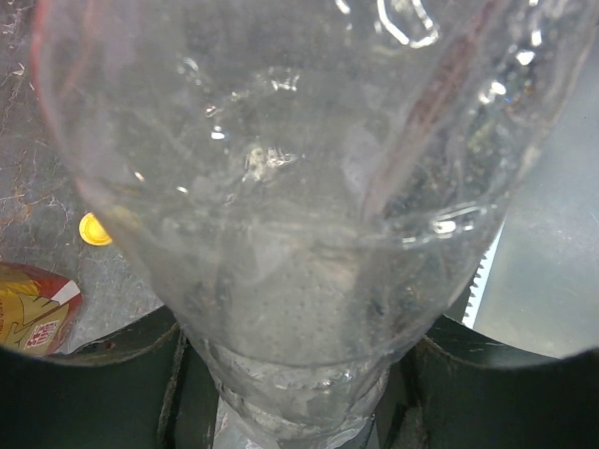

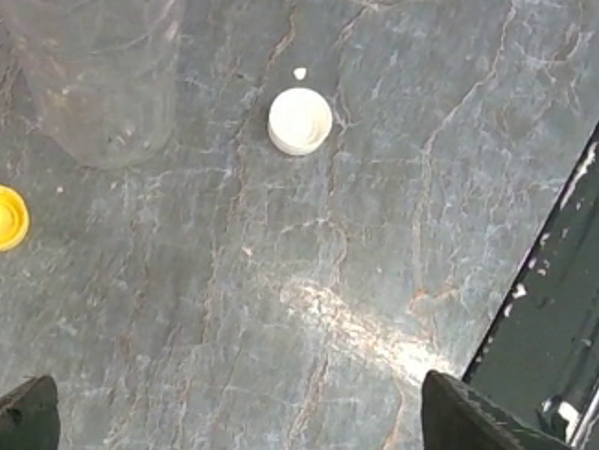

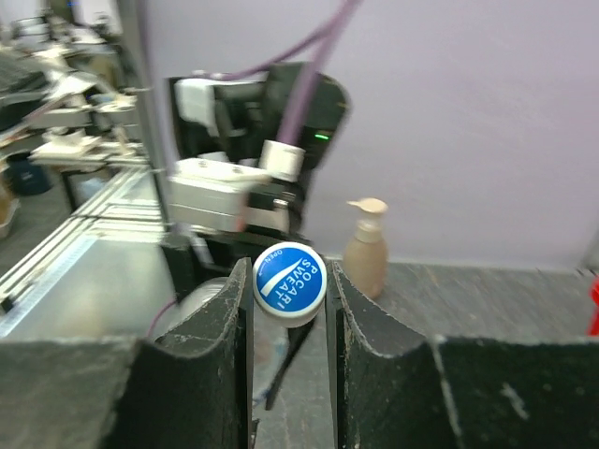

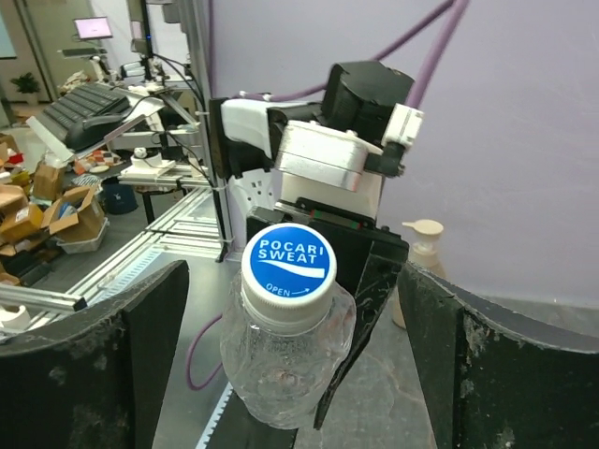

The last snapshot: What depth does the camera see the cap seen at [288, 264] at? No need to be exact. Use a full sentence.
The estimated depth of the cap seen at [288, 264] from the camera is 11 centimeters.

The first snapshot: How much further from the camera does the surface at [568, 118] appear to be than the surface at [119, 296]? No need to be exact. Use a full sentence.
How much farther the surface at [568, 118] is than the surface at [119, 296] from the camera: 14 centimeters.

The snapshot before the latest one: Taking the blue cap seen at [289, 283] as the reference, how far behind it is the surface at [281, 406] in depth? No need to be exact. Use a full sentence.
From the viewpoint, the surface at [281, 406] is farther than the blue cap seen at [289, 283] by approximately 41 centimeters.

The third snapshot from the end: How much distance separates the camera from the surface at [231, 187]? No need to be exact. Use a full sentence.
From the look of it, the surface at [231, 187] is 36 centimeters from the camera.

